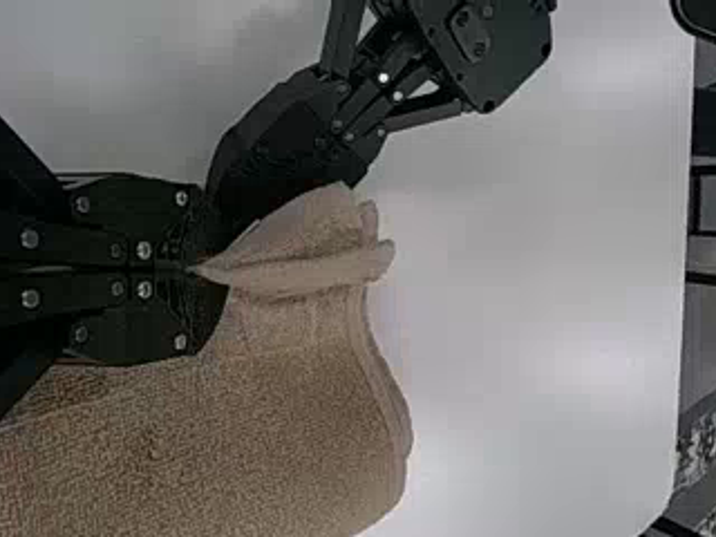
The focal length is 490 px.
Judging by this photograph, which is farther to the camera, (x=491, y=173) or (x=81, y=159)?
(x=491, y=173)

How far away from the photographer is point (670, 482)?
0.58 m

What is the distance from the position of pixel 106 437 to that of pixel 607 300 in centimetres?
43.2

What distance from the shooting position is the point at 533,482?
0.42m

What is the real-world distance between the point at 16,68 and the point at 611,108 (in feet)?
1.46

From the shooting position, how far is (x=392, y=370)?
1.051ft

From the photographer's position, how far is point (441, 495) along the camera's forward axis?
355 mm

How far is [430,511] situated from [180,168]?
0.941 ft

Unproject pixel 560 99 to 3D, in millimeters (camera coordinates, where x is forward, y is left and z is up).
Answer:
(392, -169, 141)

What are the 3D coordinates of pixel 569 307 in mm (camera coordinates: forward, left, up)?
(424, -190, -35)

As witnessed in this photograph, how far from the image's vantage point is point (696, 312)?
2.52m

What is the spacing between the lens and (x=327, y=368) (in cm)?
26.0

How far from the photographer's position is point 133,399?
0.21 metres

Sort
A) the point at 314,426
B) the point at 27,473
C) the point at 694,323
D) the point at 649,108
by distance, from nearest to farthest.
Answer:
the point at 27,473 < the point at 314,426 < the point at 649,108 < the point at 694,323

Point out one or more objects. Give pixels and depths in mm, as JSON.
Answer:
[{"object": "towel", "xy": [247, 415], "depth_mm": 237}]

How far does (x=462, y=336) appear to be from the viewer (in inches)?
13.89

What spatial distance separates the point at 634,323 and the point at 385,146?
359mm
